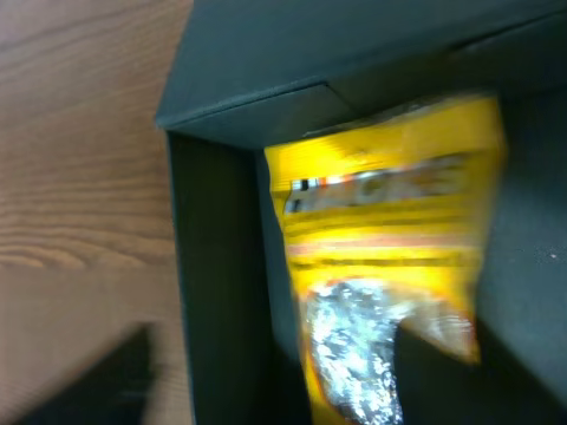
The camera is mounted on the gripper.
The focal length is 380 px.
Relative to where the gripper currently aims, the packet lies 0.05 meters to the right and 0.01 meters up.
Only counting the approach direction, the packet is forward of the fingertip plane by 0.10 meters.
